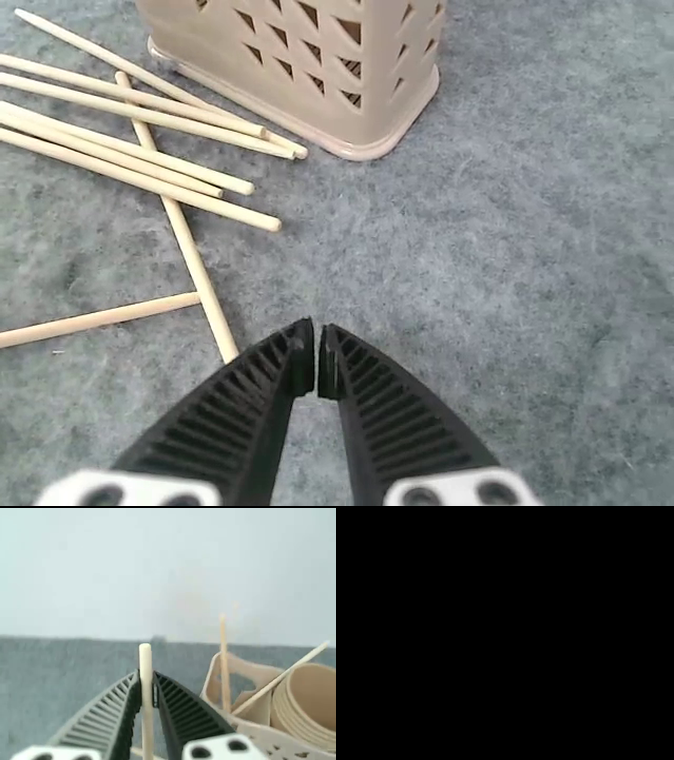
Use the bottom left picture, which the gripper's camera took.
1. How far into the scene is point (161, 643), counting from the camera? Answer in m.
approximately 0.476 m
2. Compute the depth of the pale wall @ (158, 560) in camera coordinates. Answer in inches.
approximately 16.4 in
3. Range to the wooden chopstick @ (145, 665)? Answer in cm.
approximately 12.7 cm
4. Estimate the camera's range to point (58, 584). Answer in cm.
approximately 45.8 cm
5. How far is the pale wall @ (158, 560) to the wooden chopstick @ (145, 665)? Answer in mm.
approximately 326 mm
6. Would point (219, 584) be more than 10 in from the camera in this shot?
yes
